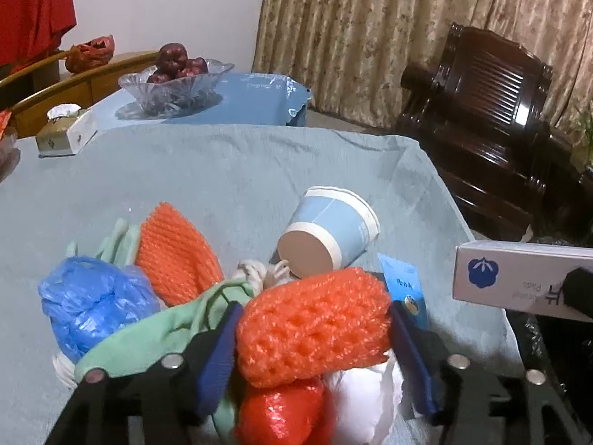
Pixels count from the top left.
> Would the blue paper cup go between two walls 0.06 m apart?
No.
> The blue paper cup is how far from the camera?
0.214 m from the camera.
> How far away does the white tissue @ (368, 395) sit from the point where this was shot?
Roughly 0.151 m from the viewpoint.
